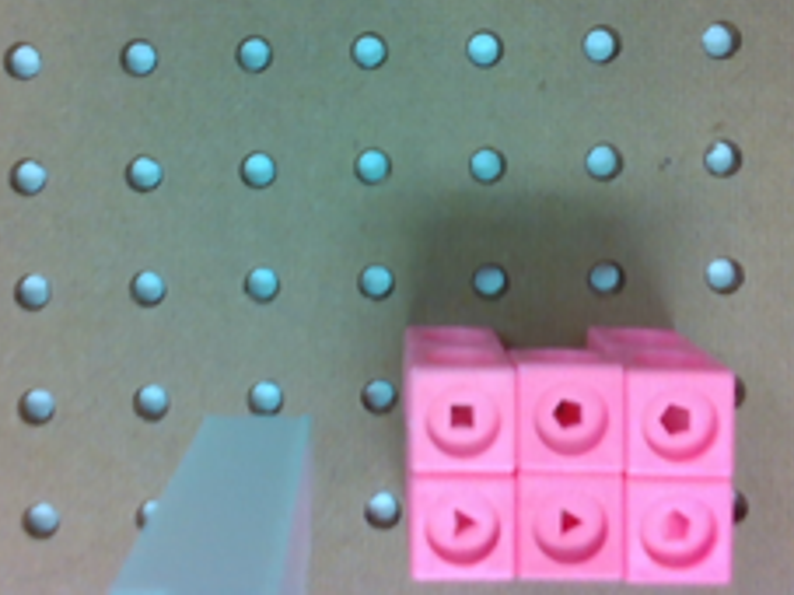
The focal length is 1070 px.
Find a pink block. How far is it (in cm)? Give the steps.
Pixel: (571, 516)
Endpoints: (519, 526), (620, 526)
Size in pixels = 620 - 519 = 101 px
Actual size: about 1.8 cm
Depth = focal length * actual size / size in pixels = 1070 * 1.8 / 101 = 19.1 cm
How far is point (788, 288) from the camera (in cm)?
23.3
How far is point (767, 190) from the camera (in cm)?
23.3
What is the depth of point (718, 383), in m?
0.194
